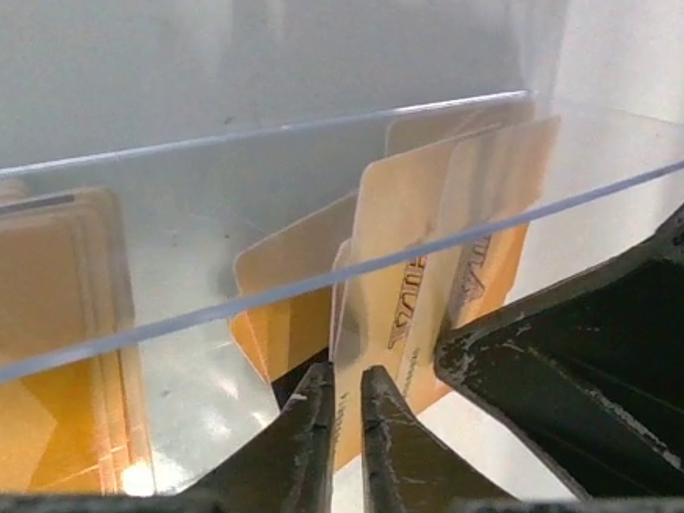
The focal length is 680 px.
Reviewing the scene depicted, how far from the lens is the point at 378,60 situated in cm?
15.5

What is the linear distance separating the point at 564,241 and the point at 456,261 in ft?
0.252

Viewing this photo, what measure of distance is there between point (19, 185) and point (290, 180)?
5.6 centimetres

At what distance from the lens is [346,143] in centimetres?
15.7

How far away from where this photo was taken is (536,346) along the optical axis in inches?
5.98

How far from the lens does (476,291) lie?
18.5 centimetres

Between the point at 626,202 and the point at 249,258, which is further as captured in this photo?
the point at 626,202

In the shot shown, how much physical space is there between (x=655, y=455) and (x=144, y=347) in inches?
4.23

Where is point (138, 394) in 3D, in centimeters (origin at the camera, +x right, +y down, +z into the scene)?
(-4.1, 2.8, 13.7)

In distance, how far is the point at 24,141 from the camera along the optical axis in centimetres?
11.6

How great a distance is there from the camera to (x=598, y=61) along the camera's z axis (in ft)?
0.671

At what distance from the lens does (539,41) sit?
0.607 ft

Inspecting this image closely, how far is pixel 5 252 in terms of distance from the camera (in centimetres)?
11.5

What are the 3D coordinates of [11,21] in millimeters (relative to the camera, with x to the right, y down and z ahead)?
(-52, -37, 109)

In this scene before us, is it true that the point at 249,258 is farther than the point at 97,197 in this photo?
Yes

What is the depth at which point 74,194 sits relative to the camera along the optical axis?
0.123m

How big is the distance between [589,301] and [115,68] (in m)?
0.101

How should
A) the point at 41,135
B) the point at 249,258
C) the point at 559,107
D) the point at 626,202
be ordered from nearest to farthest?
1. the point at 41,135
2. the point at 249,258
3. the point at 559,107
4. the point at 626,202

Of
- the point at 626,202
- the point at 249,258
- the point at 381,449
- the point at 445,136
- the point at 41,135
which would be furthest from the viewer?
the point at 626,202

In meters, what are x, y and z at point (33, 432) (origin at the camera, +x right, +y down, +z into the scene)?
(-0.055, 0.032, 0.120)

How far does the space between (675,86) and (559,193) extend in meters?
0.070

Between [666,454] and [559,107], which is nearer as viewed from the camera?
[666,454]

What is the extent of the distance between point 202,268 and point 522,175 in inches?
3.76
